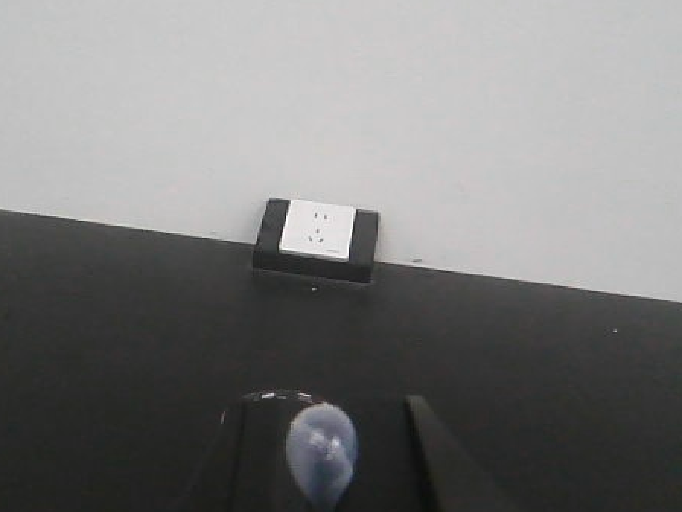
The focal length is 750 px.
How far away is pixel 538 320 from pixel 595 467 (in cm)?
28.1

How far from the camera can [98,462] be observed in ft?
1.70

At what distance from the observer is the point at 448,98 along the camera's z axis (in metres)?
0.91

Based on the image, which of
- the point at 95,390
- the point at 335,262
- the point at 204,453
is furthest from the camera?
the point at 335,262

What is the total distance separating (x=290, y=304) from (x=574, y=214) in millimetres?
381

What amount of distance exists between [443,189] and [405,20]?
21.0 cm

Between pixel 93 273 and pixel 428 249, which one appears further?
pixel 428 249

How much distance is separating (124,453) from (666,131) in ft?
2.34

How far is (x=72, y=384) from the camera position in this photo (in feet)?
2.00

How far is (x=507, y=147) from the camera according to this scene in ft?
3.02

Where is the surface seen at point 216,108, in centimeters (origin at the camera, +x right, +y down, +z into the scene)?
(-15.5, -18.4, 93.6)

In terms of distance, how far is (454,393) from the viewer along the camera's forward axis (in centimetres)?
66.9

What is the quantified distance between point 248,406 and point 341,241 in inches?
31.77

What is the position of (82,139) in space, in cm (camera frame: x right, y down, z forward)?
(-33.3, -15.1, 96.3)

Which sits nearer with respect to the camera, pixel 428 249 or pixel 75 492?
pixel 75 492

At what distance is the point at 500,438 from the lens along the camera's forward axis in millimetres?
609

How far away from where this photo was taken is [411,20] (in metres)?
0.88

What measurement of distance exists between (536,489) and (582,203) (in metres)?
0.48

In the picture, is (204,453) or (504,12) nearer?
(204,453)

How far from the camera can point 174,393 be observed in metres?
0.61

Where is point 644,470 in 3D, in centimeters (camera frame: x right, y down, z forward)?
(23.5, 16.6, 59.0)

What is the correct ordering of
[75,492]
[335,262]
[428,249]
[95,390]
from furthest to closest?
[428,249]
[335,262]
[95,390]
[75,492]

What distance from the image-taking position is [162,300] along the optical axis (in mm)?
786
